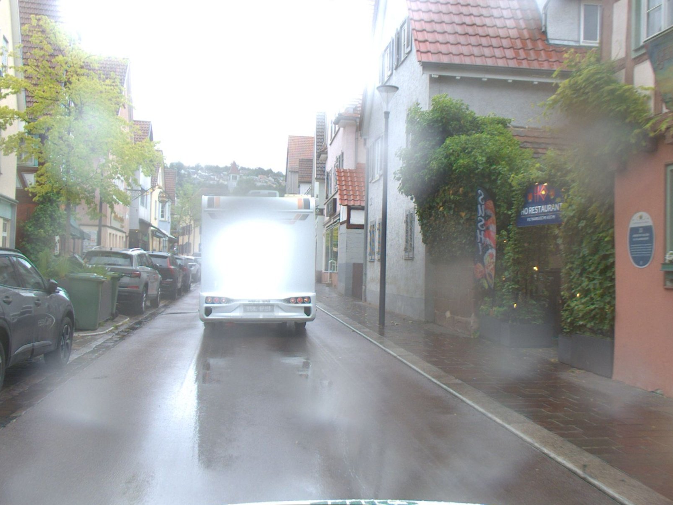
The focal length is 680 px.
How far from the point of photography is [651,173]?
7.98 m

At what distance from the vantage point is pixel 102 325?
13762 millimetres

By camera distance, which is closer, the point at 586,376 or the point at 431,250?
the point at 586,376

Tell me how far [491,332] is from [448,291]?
7.63 ft

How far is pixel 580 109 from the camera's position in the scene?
28.5ft

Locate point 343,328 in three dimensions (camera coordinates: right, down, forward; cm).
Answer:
(15, 161, 1519)

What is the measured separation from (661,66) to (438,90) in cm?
937

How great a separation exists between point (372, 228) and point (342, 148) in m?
10.7

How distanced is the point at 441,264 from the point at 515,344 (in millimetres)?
3820

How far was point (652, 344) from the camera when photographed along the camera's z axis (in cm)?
799

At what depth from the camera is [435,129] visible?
1374cm

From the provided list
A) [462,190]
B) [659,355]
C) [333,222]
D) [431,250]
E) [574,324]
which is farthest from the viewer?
[333,222]

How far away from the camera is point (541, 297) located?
1182cm

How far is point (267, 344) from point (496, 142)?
553 cm

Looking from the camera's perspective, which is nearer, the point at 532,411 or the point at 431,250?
the point at 532,411

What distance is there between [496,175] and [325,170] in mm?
32632

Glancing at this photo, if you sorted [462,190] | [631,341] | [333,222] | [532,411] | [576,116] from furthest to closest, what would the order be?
[333,222], [462,190], [532,411], [576,116], [631,341]

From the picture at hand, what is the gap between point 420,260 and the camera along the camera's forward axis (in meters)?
16.7

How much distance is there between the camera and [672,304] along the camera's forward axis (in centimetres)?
763

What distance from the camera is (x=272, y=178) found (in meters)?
12.8

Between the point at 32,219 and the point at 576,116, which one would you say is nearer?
the point at 576,116

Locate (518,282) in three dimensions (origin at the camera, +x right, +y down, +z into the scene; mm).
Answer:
(3121, 486, 11675)

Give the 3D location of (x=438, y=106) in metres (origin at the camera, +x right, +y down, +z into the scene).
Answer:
(2.11, -2.88, 14.02)
